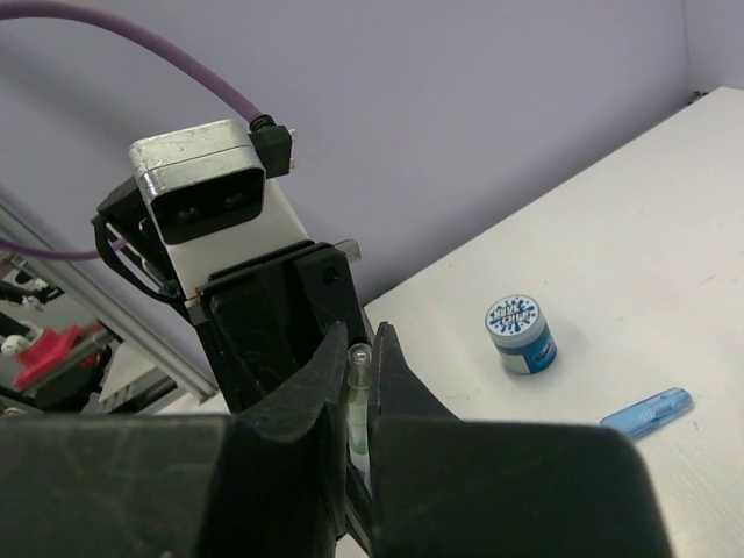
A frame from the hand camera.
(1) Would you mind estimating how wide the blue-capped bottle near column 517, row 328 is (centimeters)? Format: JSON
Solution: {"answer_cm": 6.0}
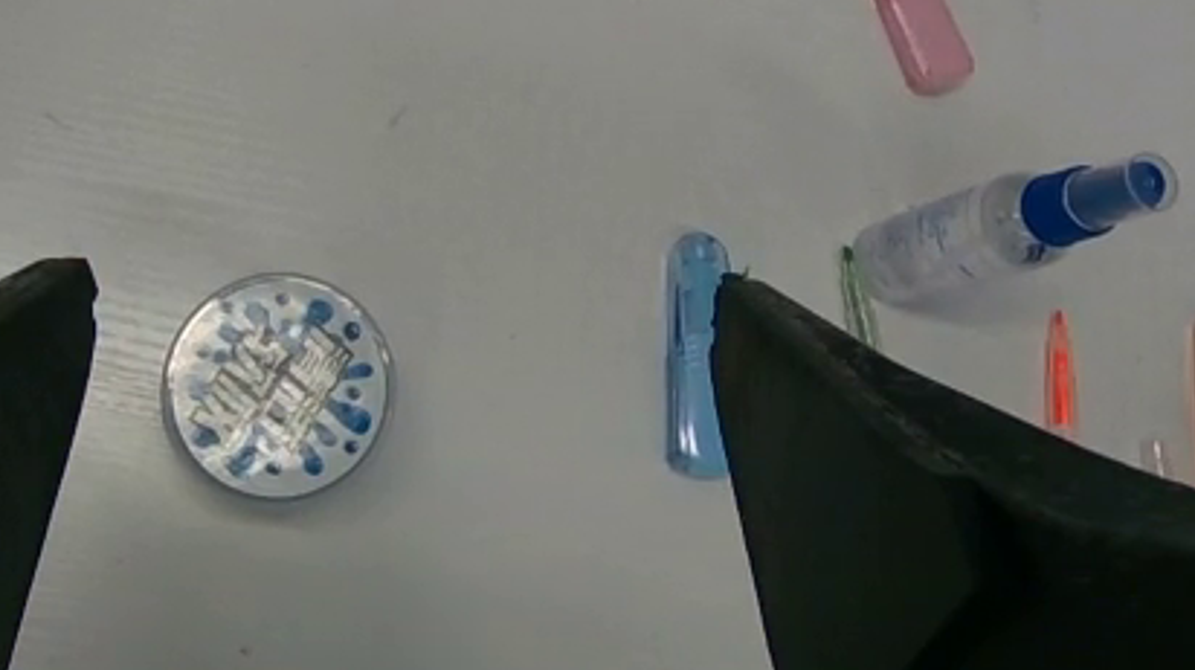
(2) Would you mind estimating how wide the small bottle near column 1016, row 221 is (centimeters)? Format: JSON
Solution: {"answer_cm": 2.8}
